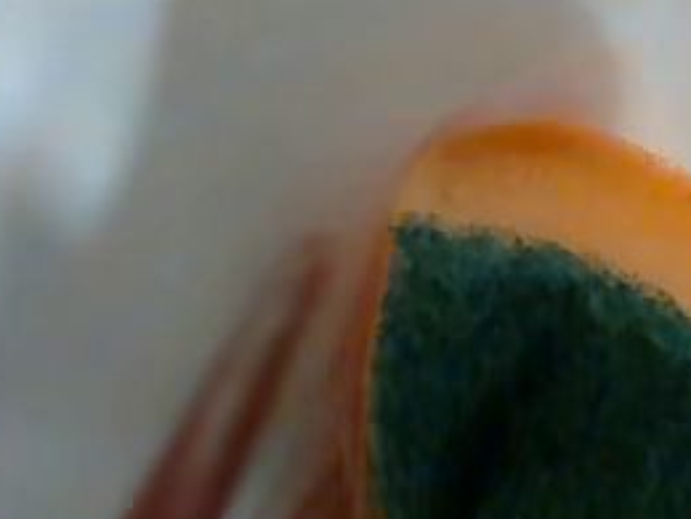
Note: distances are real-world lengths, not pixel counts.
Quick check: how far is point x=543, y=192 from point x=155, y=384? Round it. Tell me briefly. 4 cm or so.
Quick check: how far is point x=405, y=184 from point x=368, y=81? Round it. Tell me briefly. 1 cm or so.
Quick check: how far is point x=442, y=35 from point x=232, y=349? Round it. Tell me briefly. 3 cm or so.
